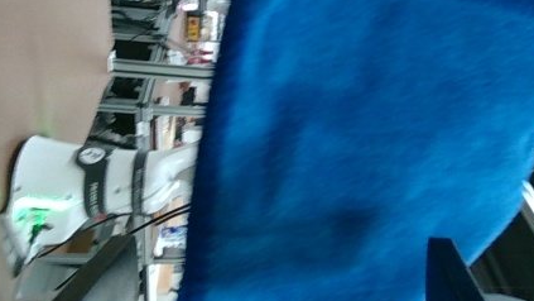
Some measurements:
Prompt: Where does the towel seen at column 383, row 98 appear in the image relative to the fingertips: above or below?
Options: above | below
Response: above

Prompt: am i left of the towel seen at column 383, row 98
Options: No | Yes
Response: Yes

